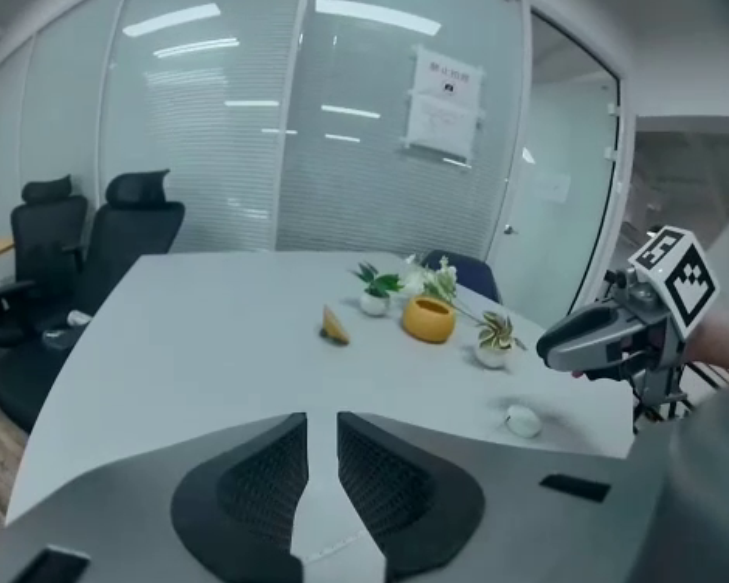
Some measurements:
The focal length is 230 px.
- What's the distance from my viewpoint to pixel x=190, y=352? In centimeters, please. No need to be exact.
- 26 centimeters.
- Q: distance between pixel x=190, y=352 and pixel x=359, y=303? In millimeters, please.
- 356 millimeters.
